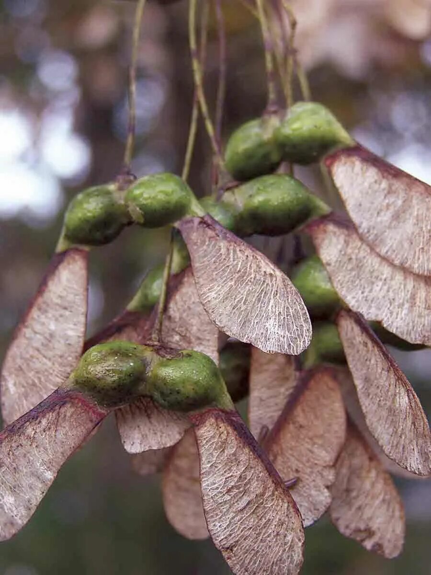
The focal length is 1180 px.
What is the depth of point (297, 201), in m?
0.18
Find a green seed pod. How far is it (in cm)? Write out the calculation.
Location: (272, 204)
Edge pixels: (225, 206), (328, 208)
Size in the image = sqrt((328 - 225)**2 + (208 - 206)**2) = 103 px
True size ~ 1.6 cm
Depth = focal length * true size / size in the image = 1180 * 1.6 / 103 = 18.3 cm
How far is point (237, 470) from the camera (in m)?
0.15
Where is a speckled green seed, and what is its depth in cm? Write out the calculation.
Location: (187, 383)
Edge pixels: (148, 377), (226, 388)
Size in the image = sqrt((226 - 148)**2 + (388 - 377)**2) = 79 px
True size ~ 1.1 cm
Depth = focal length * true size / size in the image = 1180 * 1.1 / 79 = 16.4 cm
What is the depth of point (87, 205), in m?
0.18
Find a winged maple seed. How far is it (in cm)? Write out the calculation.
Location: (244, 290)
Edge pixels: (181, 219), (301, 350)
Size in the image = sqrt((301 - 181)**2 + (350 - 219)**2) = 178 px
True size ~ 2.4 cm
Depth = focal length * true size / size in the image = 1180 * 2.4 / 178 = 15.9 cm
